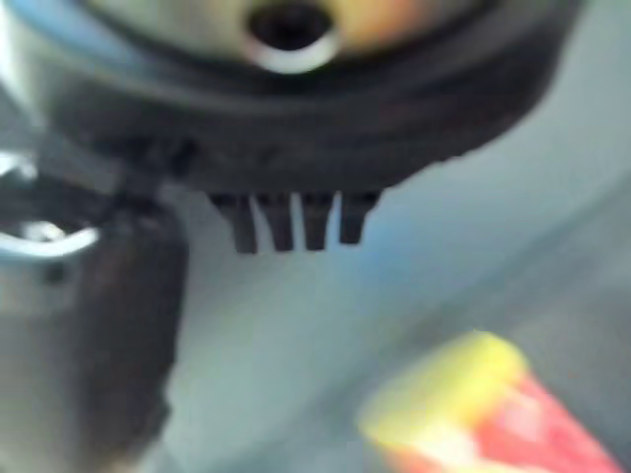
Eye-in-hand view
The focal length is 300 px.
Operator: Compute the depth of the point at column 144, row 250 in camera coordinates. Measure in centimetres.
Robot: Maybe 6.6 cm.
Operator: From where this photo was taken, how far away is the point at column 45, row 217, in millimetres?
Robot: Somewhere near 58 mm.
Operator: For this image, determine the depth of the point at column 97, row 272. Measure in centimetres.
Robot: Roughly 6.1 cm.
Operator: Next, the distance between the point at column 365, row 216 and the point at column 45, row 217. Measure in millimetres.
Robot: ~87 mm
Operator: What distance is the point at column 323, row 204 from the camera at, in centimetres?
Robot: Roughly 9.8 cm.
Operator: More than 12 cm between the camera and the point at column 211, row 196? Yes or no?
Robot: no
